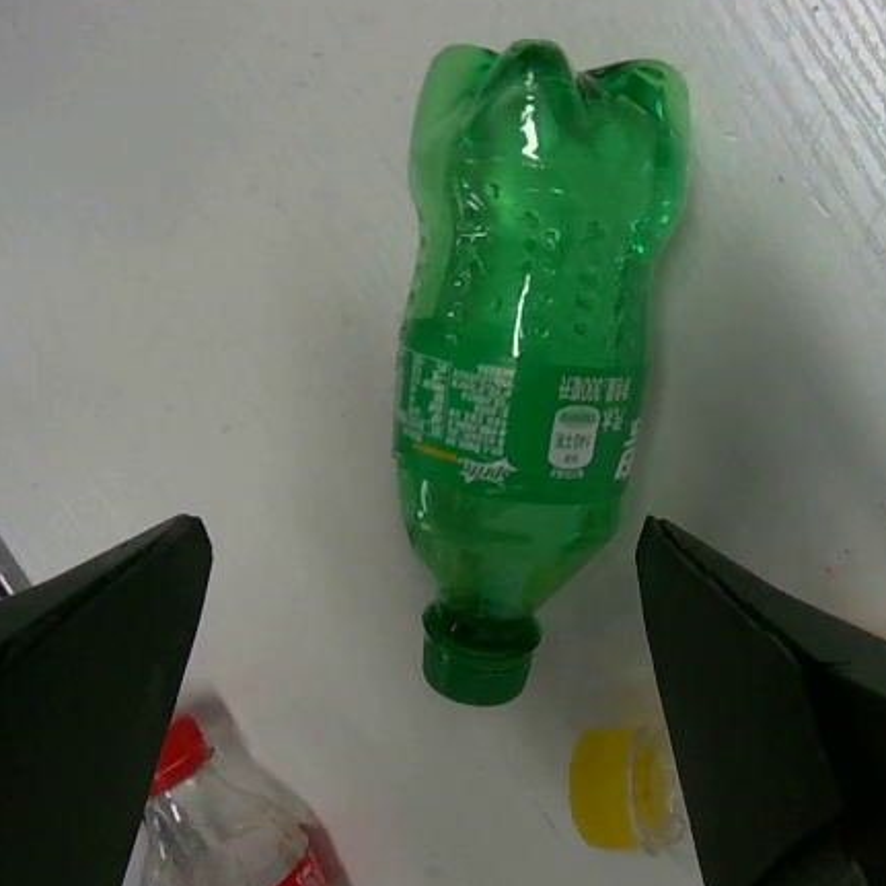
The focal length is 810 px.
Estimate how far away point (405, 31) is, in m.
0.214
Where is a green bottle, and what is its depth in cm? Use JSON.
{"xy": [549, 171], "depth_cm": 15.7}
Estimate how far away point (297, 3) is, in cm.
22.3
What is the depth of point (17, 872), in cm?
8.6
